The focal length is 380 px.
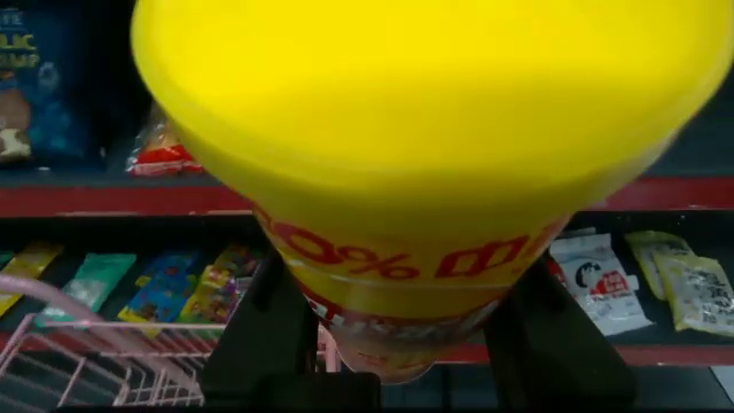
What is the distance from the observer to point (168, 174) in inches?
20.91

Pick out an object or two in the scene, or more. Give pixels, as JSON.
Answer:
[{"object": "yellow lid", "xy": [424, 172]}]

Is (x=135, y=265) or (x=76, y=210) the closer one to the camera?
(x=76, y=210)

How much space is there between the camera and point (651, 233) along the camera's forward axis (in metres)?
0.902

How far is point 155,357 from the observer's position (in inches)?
25.25

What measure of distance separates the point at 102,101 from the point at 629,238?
45.15 inches

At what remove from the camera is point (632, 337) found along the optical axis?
2.402 feet

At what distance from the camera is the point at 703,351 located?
726 millimetres

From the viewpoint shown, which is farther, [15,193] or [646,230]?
[646,230]

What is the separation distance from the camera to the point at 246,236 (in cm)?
97.1

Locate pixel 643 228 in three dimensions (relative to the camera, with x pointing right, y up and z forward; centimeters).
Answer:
(68.0, -2.9, 91.9)

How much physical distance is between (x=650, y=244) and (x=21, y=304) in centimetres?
148.1

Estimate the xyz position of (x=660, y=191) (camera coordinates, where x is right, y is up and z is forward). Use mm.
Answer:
(352, 32, 449)

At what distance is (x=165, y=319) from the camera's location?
81.9cm

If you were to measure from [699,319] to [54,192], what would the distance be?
3.770 feet

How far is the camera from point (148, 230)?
0.994 metres

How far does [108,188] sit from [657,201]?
0.726 metres
